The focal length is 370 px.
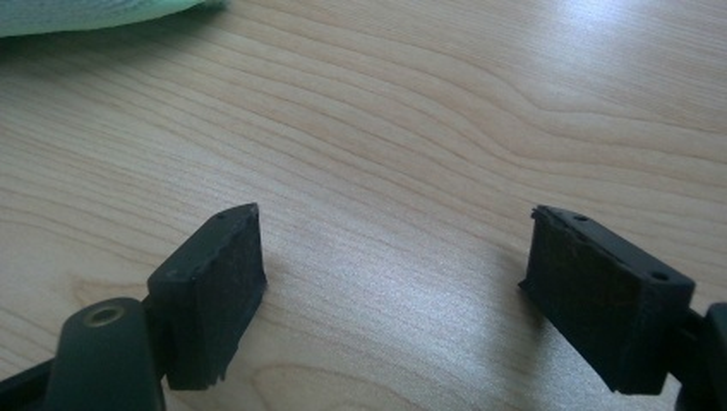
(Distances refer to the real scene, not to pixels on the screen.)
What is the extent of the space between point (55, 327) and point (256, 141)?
0.251 ft

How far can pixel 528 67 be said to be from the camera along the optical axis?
14.5cm

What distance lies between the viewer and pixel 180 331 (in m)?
0.061

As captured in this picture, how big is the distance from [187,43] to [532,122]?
0.139 metres

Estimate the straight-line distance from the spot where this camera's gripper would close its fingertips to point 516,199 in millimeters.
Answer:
41

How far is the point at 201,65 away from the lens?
0.479 feet

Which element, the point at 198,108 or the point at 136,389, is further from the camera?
the point at 198,108

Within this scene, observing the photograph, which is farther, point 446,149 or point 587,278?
point 446,149

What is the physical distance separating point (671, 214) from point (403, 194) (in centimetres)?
8.3

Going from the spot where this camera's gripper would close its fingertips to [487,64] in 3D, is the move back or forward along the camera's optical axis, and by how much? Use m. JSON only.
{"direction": "forward", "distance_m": 0.034}

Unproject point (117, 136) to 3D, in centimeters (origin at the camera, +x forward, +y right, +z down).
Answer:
(12.9, -8.5, -2.5)

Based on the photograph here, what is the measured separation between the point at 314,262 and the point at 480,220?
0.051 m

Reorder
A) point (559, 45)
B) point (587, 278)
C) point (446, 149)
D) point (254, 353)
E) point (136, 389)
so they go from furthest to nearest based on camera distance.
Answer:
point (559, 45) > point (446, 149) > point (254, 353) > point (587, 278) > point (136, 389)

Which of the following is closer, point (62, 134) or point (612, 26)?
point (62, 134)

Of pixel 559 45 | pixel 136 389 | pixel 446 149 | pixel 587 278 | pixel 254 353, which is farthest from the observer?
pixel 559 45

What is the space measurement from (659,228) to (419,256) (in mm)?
74

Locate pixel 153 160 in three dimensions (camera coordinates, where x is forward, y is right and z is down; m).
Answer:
(0.124, -0.070, -0.016)

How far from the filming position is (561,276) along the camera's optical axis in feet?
0.257

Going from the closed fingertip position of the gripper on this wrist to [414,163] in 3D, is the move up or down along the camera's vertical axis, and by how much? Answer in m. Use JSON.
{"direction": "up", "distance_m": 0.022}

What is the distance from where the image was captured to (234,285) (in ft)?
0.243

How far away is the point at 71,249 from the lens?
10.8 cm

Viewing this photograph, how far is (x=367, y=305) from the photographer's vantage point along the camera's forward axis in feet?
0.329

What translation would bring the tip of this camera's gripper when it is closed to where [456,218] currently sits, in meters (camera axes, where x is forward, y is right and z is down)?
(0.001, 0.020, -0.005)

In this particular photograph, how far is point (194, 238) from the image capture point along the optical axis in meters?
0.073

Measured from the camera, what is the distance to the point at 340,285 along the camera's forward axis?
0.338ft

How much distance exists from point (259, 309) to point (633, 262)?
84mm

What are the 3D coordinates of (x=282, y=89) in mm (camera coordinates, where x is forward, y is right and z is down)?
(140, -30, -44)
